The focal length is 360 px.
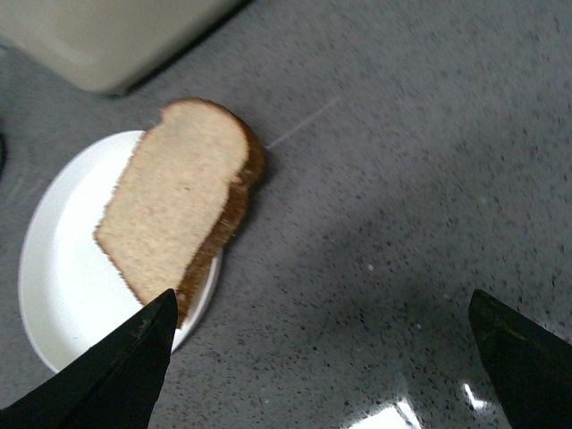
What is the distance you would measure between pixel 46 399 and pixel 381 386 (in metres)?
0.168

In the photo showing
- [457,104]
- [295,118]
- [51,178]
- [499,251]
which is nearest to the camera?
[499,251]

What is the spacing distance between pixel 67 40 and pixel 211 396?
0.859 feet

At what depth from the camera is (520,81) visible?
0.657 feet

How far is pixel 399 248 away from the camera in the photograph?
0.203m

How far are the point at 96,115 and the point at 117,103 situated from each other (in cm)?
2.5

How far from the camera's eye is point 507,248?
0.183 m

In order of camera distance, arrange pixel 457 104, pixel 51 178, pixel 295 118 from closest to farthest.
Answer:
pixel 457 104, pixel 295 118, pixel 51 178

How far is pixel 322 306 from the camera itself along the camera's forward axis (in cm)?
21.1

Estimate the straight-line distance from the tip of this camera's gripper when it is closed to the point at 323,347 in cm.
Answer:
11.7

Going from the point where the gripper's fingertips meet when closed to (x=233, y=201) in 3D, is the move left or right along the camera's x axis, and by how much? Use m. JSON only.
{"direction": "left", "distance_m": 0.039}

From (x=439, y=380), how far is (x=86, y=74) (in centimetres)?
32.3

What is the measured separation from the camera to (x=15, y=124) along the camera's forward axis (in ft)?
1.231

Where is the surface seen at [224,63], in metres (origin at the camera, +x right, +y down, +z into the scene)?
(-0.050, -0.126, 0.286)

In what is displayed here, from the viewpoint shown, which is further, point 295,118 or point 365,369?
point 295,118

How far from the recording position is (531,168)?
188 mm

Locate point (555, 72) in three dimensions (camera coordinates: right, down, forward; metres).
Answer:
(0.149, -0.081, 0.195)

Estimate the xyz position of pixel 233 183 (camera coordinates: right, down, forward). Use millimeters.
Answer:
(-31, -21, 209)

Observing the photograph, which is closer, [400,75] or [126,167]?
[400,75]

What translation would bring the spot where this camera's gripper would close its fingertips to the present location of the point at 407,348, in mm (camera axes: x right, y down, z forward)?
(57, 47, 88)

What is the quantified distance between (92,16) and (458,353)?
308mm

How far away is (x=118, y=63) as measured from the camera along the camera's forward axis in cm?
27.9

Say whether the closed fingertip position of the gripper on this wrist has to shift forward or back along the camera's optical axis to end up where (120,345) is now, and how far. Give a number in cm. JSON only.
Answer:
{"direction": "back", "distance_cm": 2.6}

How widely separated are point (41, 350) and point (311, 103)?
10.52 inches

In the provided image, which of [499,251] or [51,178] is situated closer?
[499,251]

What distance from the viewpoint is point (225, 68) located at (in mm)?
284

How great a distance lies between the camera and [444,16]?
227mm
